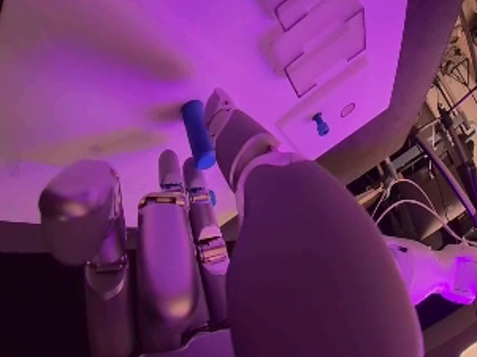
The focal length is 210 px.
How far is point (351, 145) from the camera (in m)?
0.385
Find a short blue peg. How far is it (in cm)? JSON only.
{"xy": [197, 126], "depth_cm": 13.6}
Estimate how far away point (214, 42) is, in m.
0.122
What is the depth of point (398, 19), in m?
0.148
